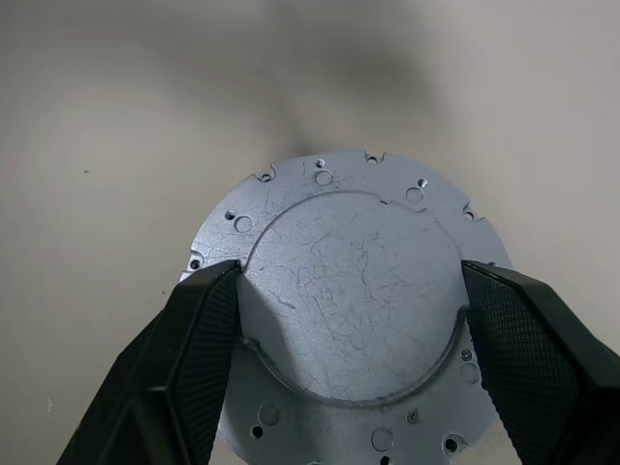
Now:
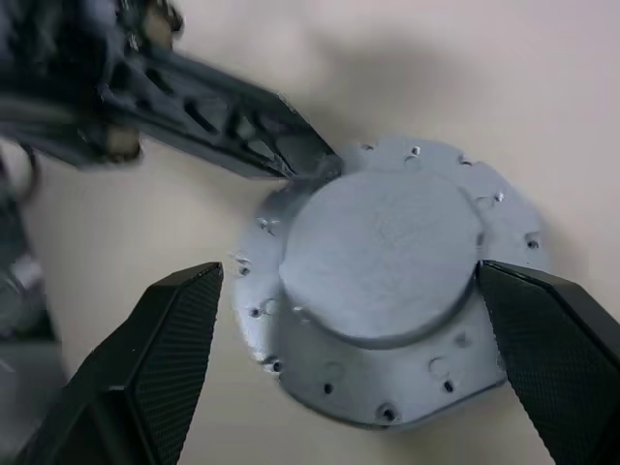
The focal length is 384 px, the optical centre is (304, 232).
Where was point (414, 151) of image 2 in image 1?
moved
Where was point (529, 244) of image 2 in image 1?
moved
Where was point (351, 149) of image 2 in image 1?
moved
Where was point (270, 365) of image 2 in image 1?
moved
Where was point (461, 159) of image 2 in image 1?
moved
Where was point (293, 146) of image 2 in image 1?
moved
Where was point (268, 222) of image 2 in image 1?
moved
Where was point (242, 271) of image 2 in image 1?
moved
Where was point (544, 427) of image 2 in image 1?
on the gripper
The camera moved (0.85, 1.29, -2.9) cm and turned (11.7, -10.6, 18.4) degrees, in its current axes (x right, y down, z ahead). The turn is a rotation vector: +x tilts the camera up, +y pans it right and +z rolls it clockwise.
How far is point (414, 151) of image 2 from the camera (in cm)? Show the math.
In image 1: it moved, so can't triangulate
Estimated depth ≈ 12.6 cm
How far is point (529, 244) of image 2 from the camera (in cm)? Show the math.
In image 1: it moved, so can't triangulate
Estimated depth ≈ 10.5 cm
